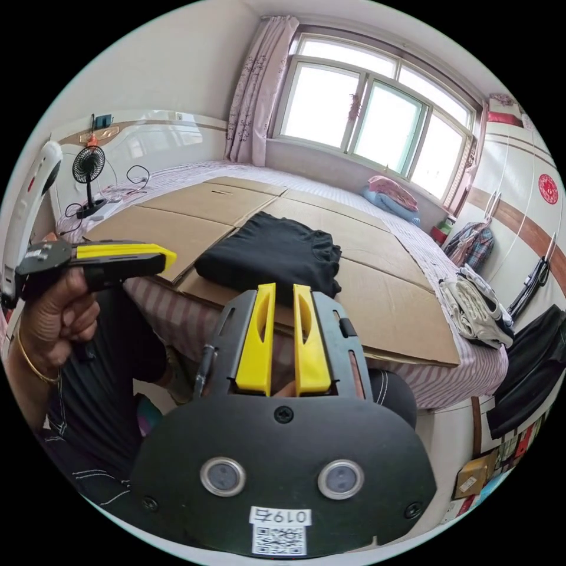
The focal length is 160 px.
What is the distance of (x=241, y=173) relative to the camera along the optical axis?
1326mm

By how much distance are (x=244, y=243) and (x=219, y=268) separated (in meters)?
0.112

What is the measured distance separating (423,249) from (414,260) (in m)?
0.479

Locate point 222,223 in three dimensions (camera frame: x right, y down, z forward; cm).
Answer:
(-19.3, -20.6, 48.3)

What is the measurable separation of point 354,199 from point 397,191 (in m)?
0.622

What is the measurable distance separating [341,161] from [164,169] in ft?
6.920

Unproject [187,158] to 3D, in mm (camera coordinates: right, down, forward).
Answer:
(-1020, -1369, 1248)

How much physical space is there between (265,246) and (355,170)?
2.304 meters

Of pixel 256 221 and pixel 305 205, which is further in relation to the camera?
pixel 305 205

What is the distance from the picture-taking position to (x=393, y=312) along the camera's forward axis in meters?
0.338

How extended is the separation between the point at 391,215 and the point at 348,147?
1.366 metres

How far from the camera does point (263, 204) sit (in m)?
0.695

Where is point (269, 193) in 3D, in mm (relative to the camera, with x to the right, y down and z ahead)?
(-81, -547, 858)

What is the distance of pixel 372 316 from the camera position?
0.317 m

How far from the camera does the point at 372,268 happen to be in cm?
46.1

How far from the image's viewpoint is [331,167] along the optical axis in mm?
1847

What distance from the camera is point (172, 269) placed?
0.979 feet

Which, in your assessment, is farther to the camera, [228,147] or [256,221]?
[228,147]

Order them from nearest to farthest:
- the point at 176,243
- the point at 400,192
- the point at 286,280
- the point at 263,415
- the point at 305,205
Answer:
the point at 263,415 < the point at 286,280 < the point at 176,243 < the point at 305,205 < the point at 400,192

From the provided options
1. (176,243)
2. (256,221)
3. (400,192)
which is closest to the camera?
(176,243)

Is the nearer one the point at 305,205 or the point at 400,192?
the point at 305,205

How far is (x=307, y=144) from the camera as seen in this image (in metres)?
1.787

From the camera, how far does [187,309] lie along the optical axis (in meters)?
0.295
